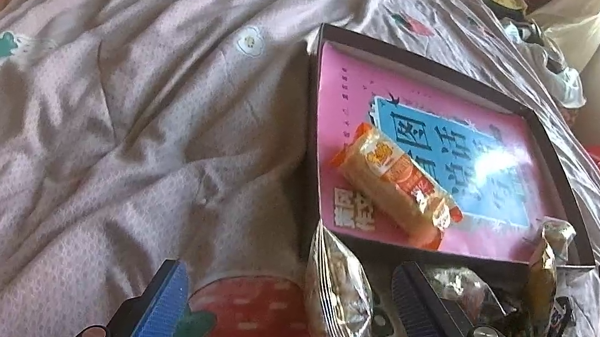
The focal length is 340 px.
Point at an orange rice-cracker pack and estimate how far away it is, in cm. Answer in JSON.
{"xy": [375, 165], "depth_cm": 22.4}
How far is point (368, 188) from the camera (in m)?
0.227
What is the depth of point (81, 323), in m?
0.138
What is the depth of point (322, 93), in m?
0.286
